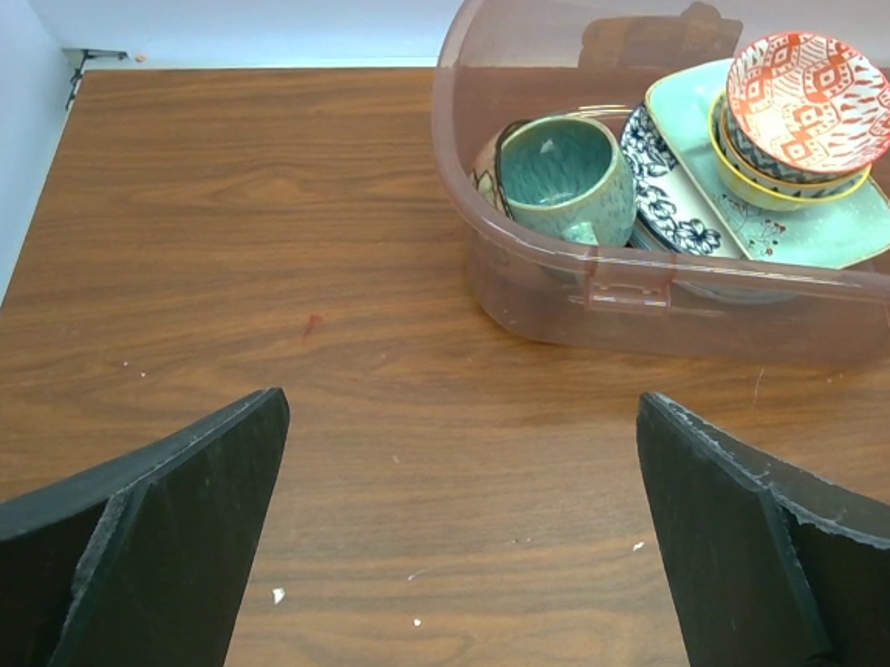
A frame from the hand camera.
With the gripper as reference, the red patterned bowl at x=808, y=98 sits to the right.
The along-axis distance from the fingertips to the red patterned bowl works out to 0.340 metres.
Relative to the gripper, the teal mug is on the right.
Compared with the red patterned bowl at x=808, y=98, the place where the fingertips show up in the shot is lower.
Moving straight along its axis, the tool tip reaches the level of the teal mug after 0.292 metres.
